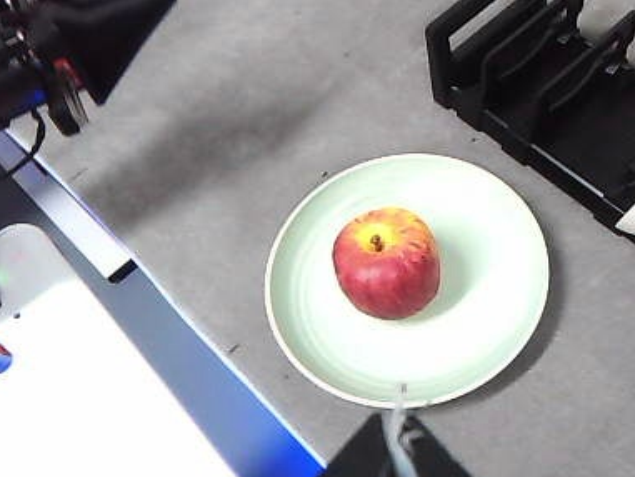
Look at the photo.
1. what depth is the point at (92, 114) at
68.6 cm
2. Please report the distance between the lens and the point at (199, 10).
72.6 cm
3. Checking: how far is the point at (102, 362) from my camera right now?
56.3 cm
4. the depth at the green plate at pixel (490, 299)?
51.5 cm
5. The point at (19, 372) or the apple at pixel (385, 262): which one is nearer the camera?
The apple at pixel (385, 262)
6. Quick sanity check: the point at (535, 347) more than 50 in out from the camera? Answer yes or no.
No
